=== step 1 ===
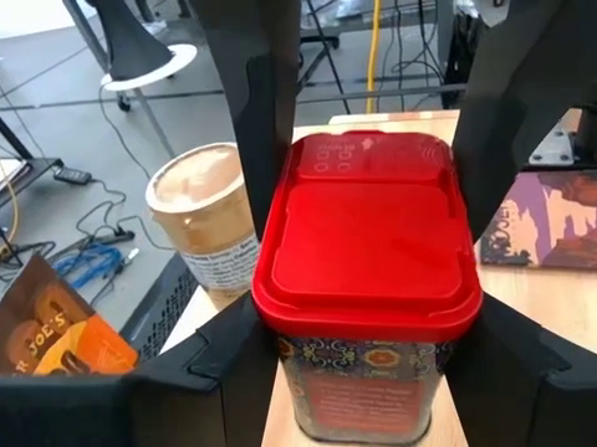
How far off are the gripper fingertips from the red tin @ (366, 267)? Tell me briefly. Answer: About 3.2 cm straight-line.
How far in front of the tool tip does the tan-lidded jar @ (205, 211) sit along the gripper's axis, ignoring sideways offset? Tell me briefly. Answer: Roughly 17.6 cm ahead of the tips.
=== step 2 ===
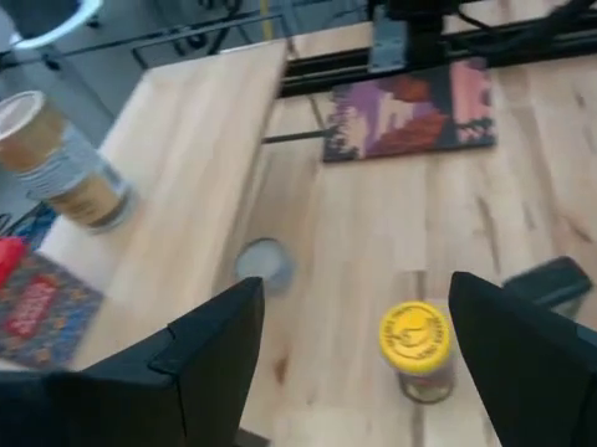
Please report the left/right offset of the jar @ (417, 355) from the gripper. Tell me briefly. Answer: It comes to 5.0 cm right.
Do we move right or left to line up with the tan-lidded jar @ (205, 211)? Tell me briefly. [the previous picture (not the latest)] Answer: For the tan-lidded jar @ (205, 211), it's left.
